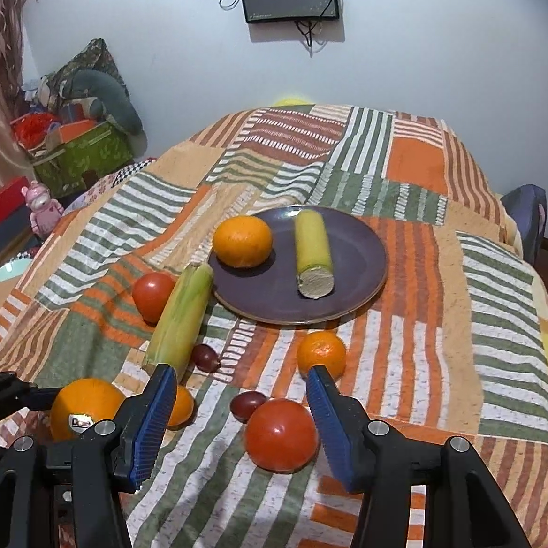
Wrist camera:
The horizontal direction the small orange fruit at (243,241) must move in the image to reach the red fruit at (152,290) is left.
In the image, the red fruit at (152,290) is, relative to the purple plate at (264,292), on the left.
